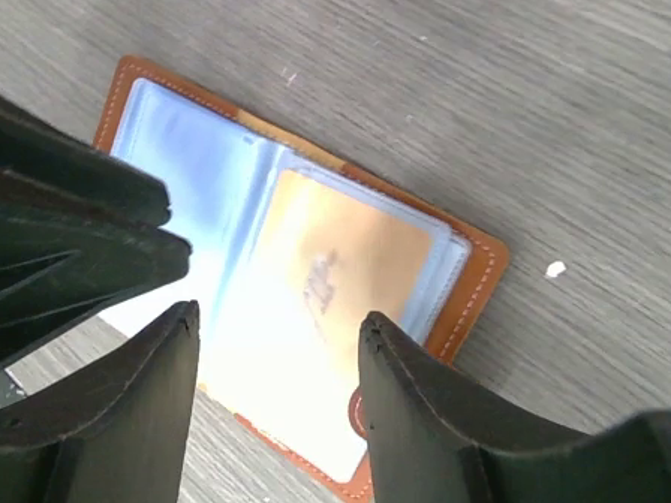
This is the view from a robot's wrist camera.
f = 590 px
[request] For this image, is the camera closer to the spot at (414, 298) or not, when compared with the spot at (101, 225)?
[reply] No
[request] Where along the depth axis is the spot at (484, 340), counting from the camera? Roughly is fine.
[reply] In this image, the depth of the spot at (484, 340) is roughly 7 in.
[request] How big is the depth gap between the spot at (264, 151) and the spot at (556, 114)? Roughly is fine.
[reply] The extra depth of the spot at (264, 151) over the spot at (556, 114) is 1 in.
[request] From the camera's point of view, is the spot at (253, 66) or the spot at (610, 208) farther away?
[reply] As for the spot at (610, 208) and the spot at (253, 66), the farther away is the spot at (253, 66).
[request] Estimate, in the real 3D scene, the distance from the spot at (556, 114) to the spot at (264, 151). Roughly is fine.
[reply] Measured point to point, the spot at (556, 114) and the spot at (264, 151) are 3 in apart.
[request] Give me the direct distance from the spot at (253, 66) to the spot at (610, 208). Roughly is fine.
[reply] The spot at (610, 208) lies at a distance from the spot at (253, 66) of about 5 in.
